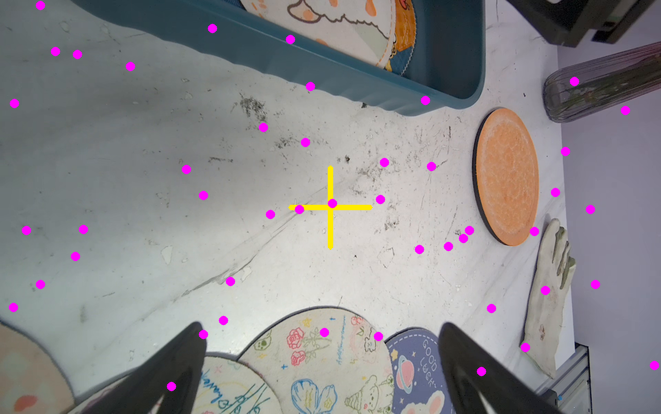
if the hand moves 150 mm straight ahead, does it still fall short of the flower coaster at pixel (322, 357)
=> no
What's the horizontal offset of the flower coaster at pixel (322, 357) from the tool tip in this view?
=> 4 mm to the left
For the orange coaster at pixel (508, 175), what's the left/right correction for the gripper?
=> 309 mm to the right
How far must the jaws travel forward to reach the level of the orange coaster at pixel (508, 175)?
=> 307 mm
